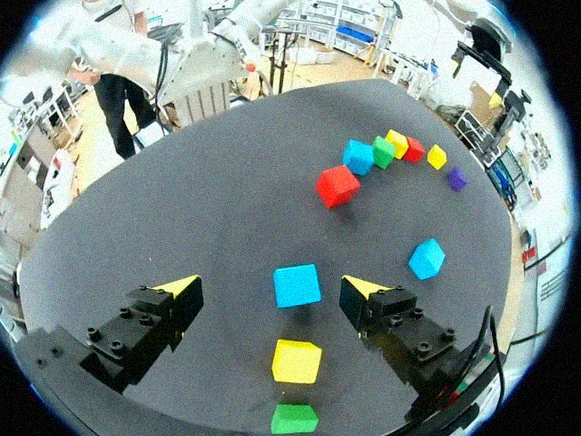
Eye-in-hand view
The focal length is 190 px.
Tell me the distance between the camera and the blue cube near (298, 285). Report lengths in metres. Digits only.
0.132
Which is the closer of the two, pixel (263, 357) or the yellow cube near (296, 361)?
yellow cube near (296, 361)
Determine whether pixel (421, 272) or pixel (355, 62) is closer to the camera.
pixel (421, 272)
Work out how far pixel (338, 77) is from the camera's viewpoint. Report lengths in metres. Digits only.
2.041
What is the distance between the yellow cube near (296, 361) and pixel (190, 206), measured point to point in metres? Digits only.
0.174
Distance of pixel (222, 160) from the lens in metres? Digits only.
0.220
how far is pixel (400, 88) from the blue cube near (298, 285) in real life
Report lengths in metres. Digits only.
0.679
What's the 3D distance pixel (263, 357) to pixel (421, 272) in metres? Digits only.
0.183
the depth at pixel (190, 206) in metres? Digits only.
0.188
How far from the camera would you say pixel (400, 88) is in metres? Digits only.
0.441
